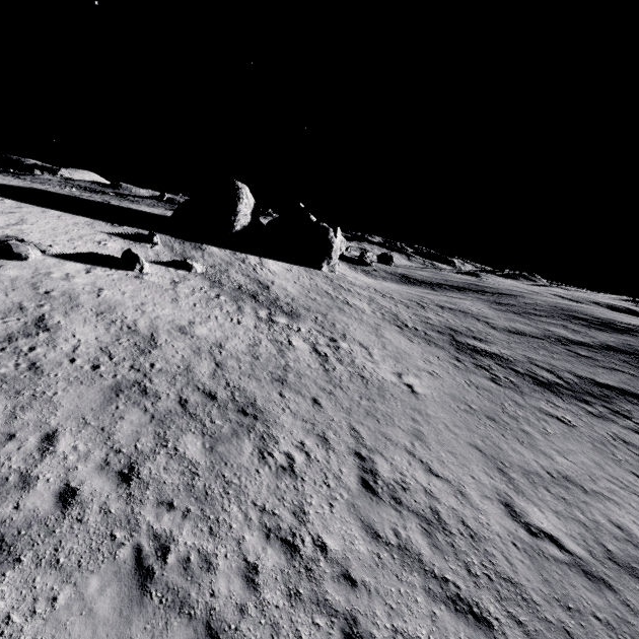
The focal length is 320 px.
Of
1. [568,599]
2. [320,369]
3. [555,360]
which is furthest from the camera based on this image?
[555,360]

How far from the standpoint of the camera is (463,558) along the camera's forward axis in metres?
7.85

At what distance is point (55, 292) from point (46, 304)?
1394mm

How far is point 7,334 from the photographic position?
35.6ft

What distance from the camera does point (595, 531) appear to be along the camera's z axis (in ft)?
32.0

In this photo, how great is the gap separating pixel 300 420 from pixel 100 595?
22.9 ft

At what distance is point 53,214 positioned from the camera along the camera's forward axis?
23975mm

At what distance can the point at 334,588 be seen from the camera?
21.1ft

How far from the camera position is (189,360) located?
1321 cm

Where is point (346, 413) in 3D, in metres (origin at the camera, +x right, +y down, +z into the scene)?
(1.08, 3.75, 12.94)

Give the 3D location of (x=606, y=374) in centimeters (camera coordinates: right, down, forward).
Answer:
(2293, 443, 2594)

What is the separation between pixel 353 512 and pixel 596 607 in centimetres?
581

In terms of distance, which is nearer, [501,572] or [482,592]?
[482,592]

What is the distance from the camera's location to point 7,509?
611cm

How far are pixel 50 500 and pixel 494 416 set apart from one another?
16804 mm

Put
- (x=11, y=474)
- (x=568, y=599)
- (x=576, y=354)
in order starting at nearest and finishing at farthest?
(x=11, y=474)
(x=568, y=599)
(x=576, y=354)

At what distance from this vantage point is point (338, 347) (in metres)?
19.7

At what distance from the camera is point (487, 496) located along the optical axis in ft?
33.5

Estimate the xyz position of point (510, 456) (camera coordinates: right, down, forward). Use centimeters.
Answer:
(750, 539, 1269)

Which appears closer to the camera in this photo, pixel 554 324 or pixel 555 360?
pixel 555 360

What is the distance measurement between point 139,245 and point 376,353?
63.8 ft

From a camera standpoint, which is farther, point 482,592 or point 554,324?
point 554,324

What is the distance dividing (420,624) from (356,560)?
155cm
